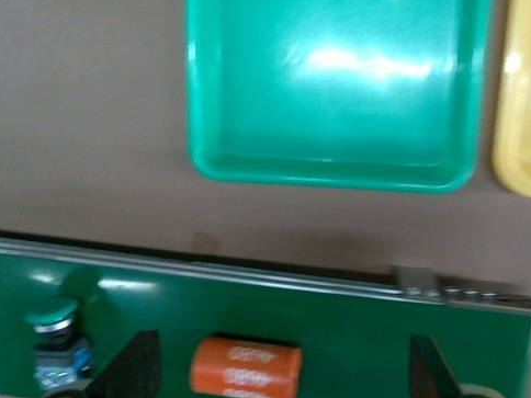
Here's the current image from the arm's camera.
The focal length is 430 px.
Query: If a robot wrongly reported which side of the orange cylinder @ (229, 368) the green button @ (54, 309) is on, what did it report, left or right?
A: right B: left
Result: A
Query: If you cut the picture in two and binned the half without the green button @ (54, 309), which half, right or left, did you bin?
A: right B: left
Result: A
